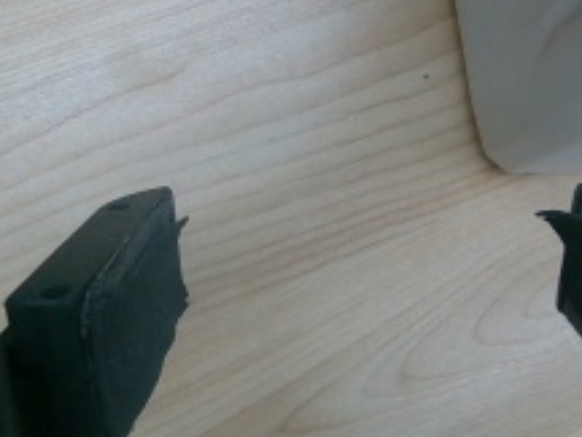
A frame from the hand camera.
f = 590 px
The camera depth at the spot at pixel (284, 254) is 20.3 centimeters.
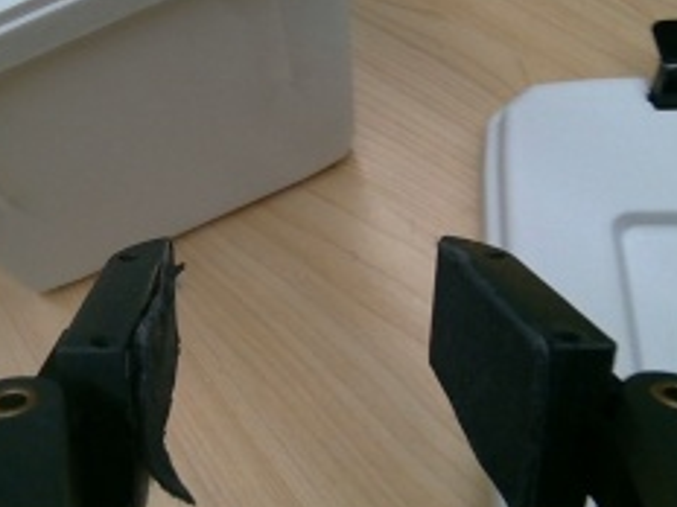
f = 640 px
The camera depth at the spot at pixel (439, 68) is 29.5 centimeters.
